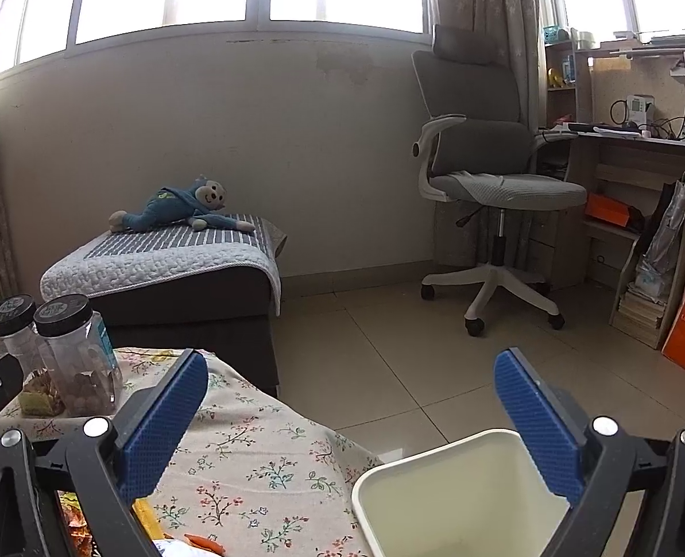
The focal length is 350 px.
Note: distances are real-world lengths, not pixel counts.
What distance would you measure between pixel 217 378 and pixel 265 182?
35.58 inches

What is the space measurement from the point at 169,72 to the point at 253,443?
1.231m

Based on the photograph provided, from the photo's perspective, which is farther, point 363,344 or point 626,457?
point 363,344

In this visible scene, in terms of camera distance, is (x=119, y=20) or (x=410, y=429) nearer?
(x=410, y=429)

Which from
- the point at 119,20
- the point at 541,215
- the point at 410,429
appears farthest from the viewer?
the point at 541,215

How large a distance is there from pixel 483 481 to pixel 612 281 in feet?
4.803

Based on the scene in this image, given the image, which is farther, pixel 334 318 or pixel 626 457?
pixel 334 318

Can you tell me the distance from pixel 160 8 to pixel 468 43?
125.3cm

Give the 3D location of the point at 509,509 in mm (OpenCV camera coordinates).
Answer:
(217, 314, 363)

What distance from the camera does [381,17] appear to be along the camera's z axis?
1.180 meters

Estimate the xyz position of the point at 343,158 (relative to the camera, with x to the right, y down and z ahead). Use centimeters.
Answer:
(0.3, -46.0, 131.0)

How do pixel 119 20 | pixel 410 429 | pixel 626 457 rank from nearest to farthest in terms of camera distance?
pixel 626 457, pixel 410 429, pixel 119 20

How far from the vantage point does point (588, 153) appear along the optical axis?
1.202 metres

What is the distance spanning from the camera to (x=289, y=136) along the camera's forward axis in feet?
4.016

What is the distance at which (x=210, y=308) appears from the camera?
700 millimetres

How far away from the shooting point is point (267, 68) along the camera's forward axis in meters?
1.110

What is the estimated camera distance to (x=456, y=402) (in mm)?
809

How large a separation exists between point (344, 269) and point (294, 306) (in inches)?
10.53

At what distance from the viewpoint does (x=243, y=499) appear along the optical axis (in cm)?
30.7

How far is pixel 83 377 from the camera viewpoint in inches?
14.82

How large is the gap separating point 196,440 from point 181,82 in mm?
1176

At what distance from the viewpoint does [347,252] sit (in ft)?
4.756

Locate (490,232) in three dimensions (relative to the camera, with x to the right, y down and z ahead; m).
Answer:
(0.599, -0.179, 1.342)
